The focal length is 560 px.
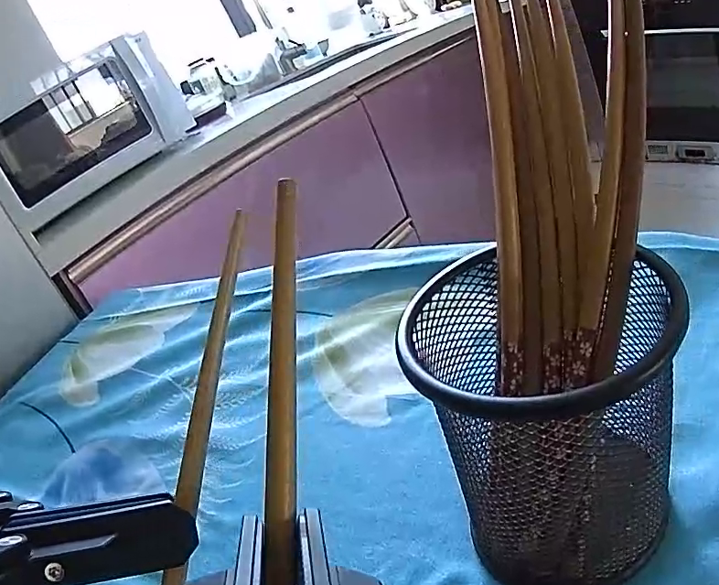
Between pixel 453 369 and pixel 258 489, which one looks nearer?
pixel 453 369

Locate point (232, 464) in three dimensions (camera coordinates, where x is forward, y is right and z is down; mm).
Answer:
(280, -66, 90)

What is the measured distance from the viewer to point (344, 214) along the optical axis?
1.077 metres

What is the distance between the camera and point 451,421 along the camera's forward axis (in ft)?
0.478

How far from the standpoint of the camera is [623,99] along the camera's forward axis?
153 mm

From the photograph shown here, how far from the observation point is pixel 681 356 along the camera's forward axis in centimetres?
23.0

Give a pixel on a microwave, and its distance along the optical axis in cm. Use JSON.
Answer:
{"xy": [80, 127], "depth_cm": 84.8}

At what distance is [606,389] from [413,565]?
11.7 centimetres

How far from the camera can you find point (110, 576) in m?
0.108

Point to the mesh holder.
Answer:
[564,457]

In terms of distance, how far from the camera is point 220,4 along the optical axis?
5.279 feet

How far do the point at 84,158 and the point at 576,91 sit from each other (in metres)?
0.890

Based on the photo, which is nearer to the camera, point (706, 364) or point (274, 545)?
point (274, 545)

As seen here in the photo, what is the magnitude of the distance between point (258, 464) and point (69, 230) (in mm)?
573

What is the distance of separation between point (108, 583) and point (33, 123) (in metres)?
0.821

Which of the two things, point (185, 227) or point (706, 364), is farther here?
point (185, 227)

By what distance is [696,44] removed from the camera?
1.613 m

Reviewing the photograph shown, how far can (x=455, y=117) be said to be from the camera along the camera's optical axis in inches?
54.10

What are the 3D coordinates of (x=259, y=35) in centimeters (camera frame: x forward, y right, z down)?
(147.9, -25.6, -74.8)
